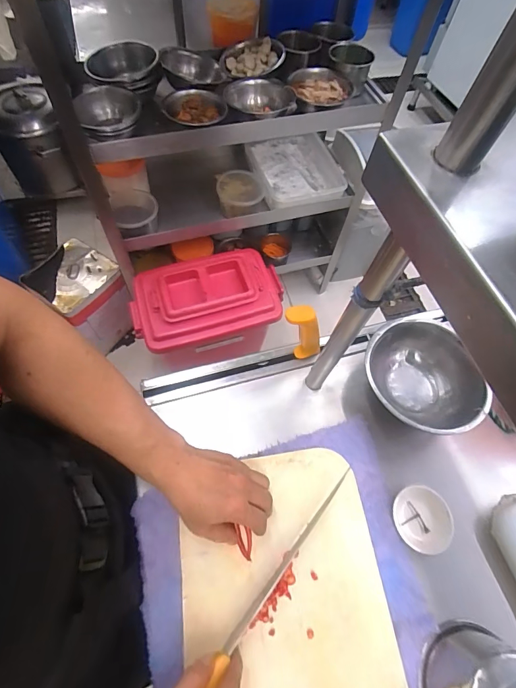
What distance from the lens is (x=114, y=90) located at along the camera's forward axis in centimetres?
75.3

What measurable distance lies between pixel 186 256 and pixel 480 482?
1022mm

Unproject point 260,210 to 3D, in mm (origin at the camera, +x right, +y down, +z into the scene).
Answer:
(8, -424, 1111)

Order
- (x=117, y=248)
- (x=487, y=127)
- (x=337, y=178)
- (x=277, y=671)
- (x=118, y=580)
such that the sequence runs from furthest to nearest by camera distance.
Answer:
(x=337, y=178), (x=117, y=248), (x=277, y=671), (x=118, y=580), (x=487, y=127)

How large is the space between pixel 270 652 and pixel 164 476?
0.754 ft

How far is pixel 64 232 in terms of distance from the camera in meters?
1.723

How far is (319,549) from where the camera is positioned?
0.482 m

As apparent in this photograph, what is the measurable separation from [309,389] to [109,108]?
0.748 meters

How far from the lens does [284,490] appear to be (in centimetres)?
51.0

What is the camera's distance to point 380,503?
0.516 m

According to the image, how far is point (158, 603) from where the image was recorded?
46.4 cm

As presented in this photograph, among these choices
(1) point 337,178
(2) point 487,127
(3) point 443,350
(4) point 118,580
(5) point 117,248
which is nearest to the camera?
(2) point 487,127

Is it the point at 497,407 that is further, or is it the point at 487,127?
the point at 497,407

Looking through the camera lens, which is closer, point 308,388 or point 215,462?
point 215,462

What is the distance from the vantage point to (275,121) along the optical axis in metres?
0.816

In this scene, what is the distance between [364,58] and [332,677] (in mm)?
1186

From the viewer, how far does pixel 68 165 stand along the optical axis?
134.1cm

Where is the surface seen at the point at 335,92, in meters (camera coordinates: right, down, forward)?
(0.195, -0.632, 0.853)

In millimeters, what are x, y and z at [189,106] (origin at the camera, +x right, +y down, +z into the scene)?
(-165, -575, 821)

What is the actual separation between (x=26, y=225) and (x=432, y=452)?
180.2 centimetres

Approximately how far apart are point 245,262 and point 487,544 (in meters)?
0.886

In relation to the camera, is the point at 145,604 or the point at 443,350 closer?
the point at 145,604

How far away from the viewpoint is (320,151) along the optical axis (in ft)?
4.100
